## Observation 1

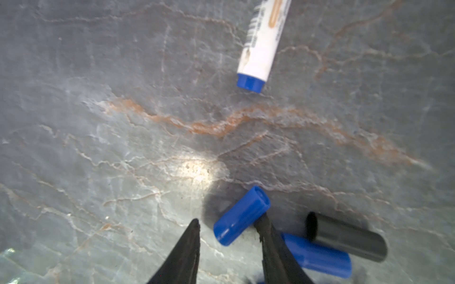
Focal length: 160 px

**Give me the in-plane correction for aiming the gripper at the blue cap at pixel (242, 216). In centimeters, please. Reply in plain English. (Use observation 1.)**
Slide 0.8 cm to the right and 1.1 cm up.

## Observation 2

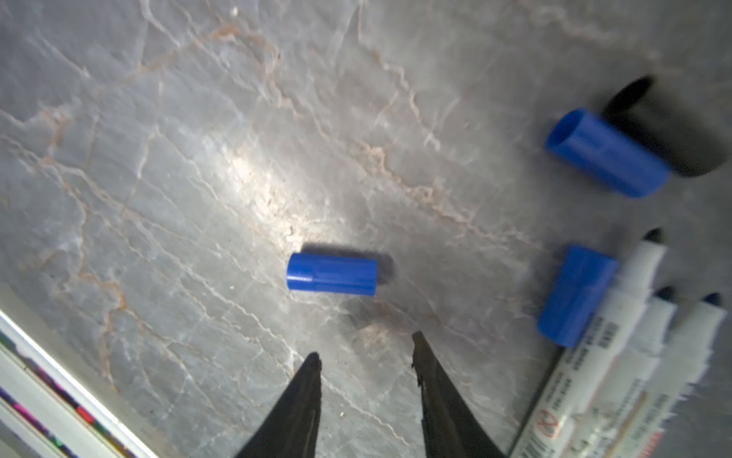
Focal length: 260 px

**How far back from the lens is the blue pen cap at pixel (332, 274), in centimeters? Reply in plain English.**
That's 9.8 cm.

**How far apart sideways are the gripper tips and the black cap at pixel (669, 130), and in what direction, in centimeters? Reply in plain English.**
9.4 cm to the right, roughly.

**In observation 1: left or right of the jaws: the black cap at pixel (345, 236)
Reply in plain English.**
The answer is right.

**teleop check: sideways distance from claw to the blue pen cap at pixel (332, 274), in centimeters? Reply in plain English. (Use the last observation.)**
Close to 1.3 cm to the left.

